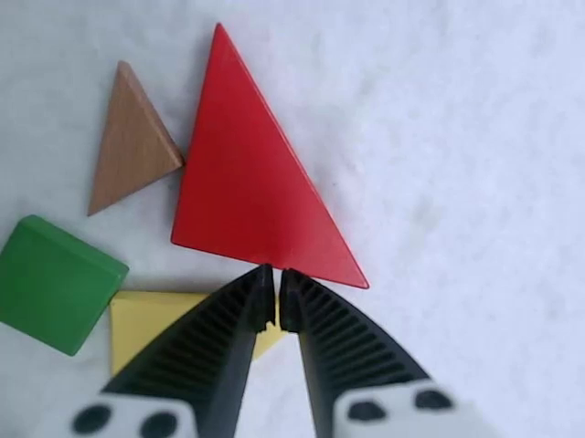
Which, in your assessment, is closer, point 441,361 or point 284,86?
point 284,86

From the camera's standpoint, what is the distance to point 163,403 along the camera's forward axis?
74 mm

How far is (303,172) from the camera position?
125mm

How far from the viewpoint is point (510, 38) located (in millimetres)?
124

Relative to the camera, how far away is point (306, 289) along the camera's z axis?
11.6 cm

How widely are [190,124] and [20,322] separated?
0.083 metres

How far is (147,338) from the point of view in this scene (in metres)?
0.135

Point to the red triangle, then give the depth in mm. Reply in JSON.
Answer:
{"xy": [251, 182], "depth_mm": 125}

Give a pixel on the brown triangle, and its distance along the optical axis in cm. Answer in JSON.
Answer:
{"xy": [132, 145], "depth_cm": 12.1}

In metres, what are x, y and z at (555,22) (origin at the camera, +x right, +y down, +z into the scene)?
(0.076, -0.059, 0.123)

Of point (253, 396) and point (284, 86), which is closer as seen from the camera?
point (284, 86)

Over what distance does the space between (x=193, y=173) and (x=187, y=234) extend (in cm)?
1.9

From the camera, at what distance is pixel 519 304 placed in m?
0.143

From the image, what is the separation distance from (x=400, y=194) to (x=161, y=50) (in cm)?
8.6

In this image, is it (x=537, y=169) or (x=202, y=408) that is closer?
(x=202, y=408)

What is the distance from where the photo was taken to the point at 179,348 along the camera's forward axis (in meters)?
0.092

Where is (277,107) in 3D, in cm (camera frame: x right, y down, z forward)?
(-0.8, -3.5, 12.7)

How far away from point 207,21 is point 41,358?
0.126m

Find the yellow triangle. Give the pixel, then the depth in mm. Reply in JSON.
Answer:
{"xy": [151, 319], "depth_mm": 133}

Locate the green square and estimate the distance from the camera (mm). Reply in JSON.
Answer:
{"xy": [56, 283], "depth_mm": 129}

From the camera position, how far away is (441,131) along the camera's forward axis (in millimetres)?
129
